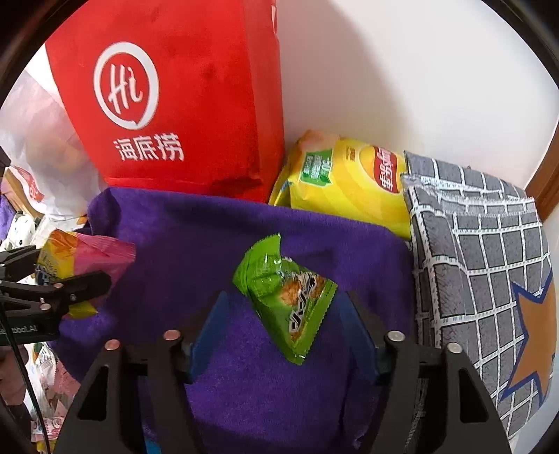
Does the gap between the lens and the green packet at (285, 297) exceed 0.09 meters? Yes.
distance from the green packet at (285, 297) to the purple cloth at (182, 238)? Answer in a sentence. The green packet at (285, 297) and the purple cloth at (182, 238) sit about 0.128 meters from each other.
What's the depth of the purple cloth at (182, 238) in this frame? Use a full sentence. The distance between the camera and the purple cloth at (182, 238) comes out to 0.199 meters.
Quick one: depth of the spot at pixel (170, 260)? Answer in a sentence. Relative to the camera, the spot at pixel (170, 260) sits at a depth of 0.187 meters.
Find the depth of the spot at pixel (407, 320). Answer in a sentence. The spot at pixel (407, 320) has a depth from the camera of 0.127 meters.
